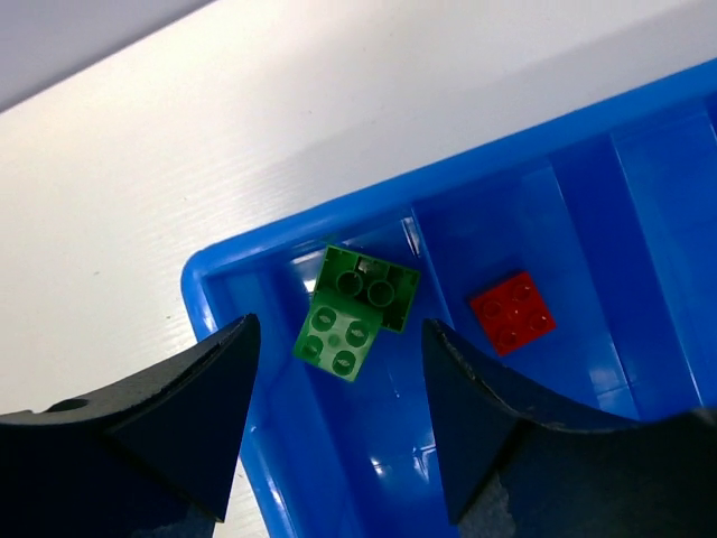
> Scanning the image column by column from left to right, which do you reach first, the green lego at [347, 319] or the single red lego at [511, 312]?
the green lego
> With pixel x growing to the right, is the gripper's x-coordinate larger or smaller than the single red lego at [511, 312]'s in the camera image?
smaller
